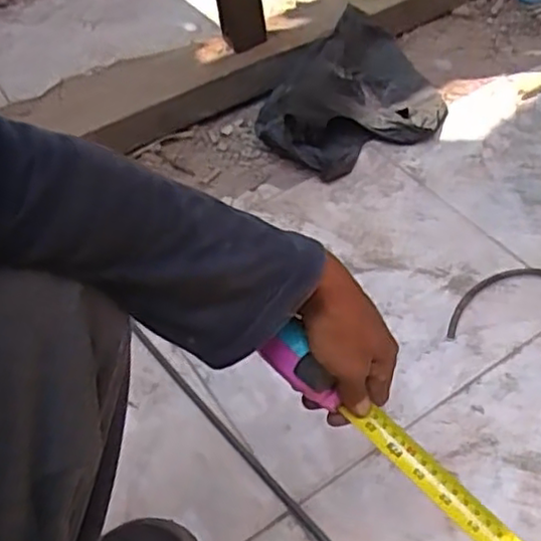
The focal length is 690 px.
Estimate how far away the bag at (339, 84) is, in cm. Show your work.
Edge pixels: (393, 35), (280, 157)
Actual span ≈ 24.9 cm
Apparent span = √((393 − 280)² + (157 − 35)²) = 166 px
Distance = focal length × actual span / apparent span = 690 × 24.9 / 166 = 103.5 cm
